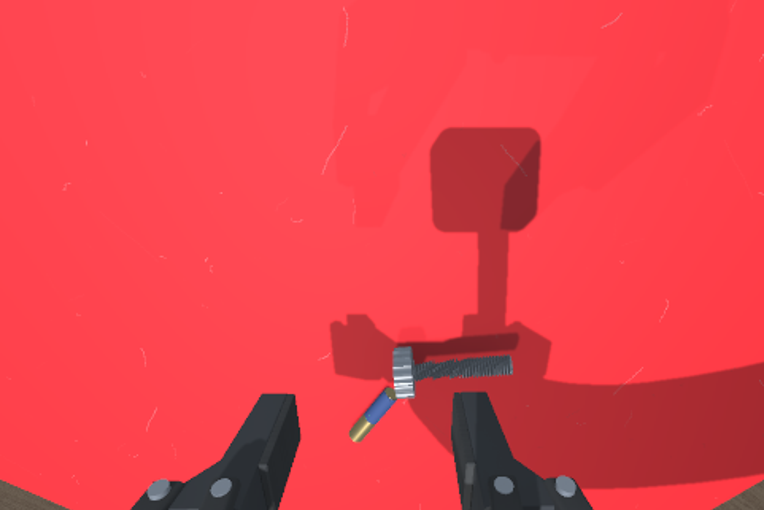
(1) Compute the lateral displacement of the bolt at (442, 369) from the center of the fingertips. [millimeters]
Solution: Right: 32 millimeters
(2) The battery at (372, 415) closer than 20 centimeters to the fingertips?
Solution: Yep
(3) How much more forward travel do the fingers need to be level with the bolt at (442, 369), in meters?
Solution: 0.073 meters
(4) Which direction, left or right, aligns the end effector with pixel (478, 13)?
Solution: Right
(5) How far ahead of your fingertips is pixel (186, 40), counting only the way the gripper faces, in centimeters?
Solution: 9.2 centimeters
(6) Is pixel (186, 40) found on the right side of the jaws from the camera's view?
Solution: Nope
